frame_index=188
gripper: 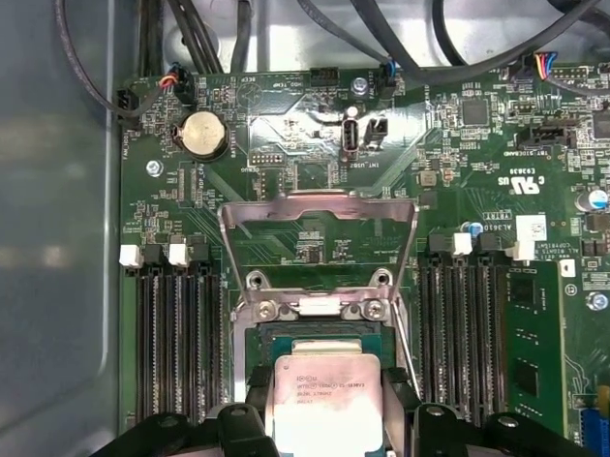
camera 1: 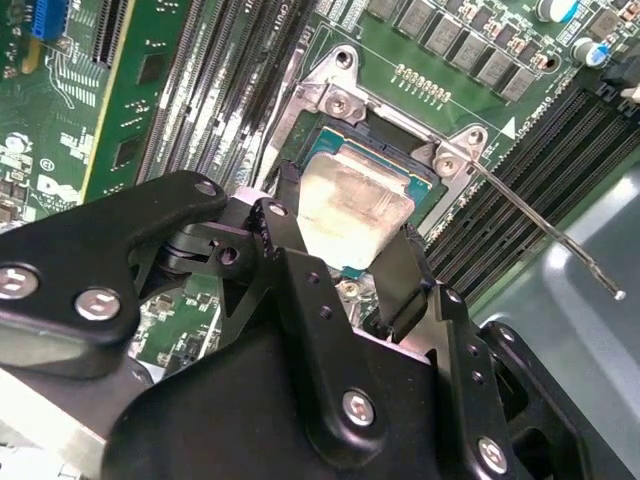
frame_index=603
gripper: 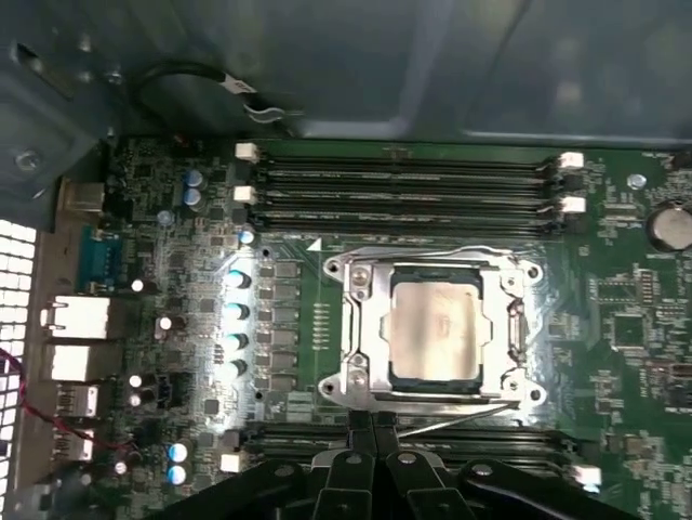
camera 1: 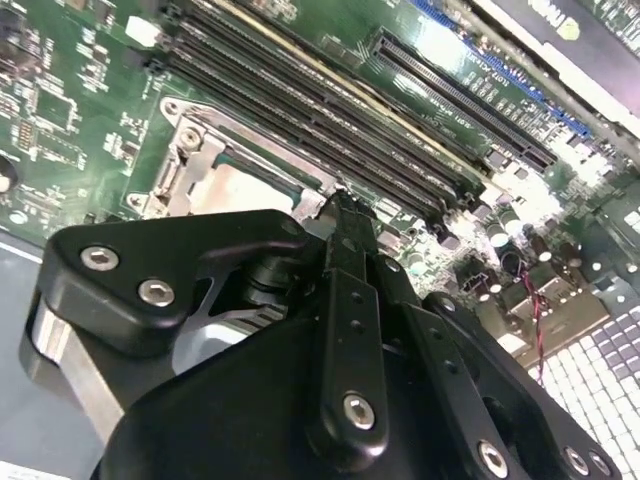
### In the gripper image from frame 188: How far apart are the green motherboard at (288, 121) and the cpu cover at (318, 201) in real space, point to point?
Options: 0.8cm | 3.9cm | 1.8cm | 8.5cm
3.9cm

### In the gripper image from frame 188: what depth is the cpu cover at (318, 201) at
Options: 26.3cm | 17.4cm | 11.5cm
17.4cm

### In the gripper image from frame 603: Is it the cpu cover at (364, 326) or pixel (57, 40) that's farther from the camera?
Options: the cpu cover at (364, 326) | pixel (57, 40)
the cpu cover at (364, 326)

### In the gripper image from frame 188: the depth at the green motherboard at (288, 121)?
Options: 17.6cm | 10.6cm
17.6cm

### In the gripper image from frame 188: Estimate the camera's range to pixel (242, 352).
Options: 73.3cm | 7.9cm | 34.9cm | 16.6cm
16.6cm

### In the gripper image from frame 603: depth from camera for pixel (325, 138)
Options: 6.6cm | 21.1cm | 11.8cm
21.1cm

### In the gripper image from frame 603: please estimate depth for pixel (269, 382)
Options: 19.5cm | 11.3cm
19.5cm

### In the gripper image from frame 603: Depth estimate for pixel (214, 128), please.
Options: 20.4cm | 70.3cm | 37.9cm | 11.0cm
20.4cm

